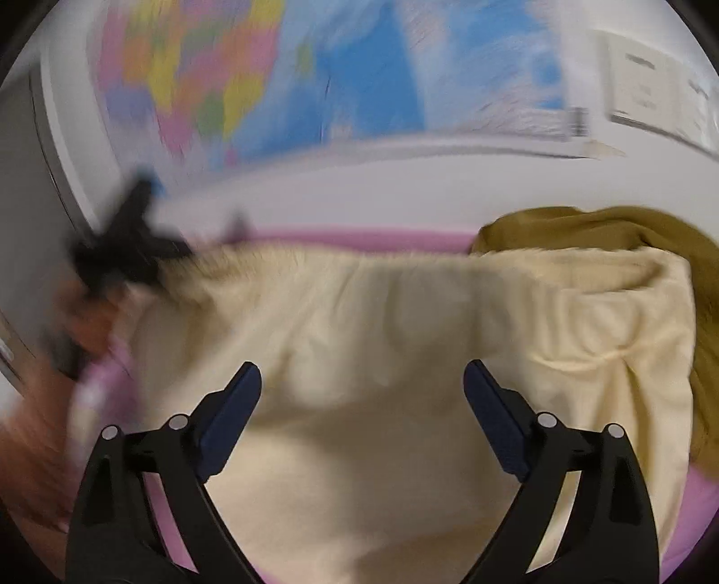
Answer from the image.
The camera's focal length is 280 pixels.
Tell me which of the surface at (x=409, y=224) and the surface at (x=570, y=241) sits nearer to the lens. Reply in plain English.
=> Out of the surface at (x=409, y=224) and the surface at (x=570, y=241), closest to the camera is the surface at (x=570, y=241).
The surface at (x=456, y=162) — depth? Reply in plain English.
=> The surface at (x=456, y=162) lies at roughly 0.242 m from the camera.
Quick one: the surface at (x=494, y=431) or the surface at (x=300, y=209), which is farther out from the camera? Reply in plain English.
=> Depth comparison of the surface at (x=300, y=209) and the surface at (x=494, y=431): the farther is the surface at (x=300, y=209).
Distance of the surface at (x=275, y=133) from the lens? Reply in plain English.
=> From the viewpoint of this photo, the surface at (x=275, y=133) is 0.273 m away.
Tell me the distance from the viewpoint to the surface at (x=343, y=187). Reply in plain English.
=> The photo places the surface at (x=343, y=187) at a depth of 0.312 m.
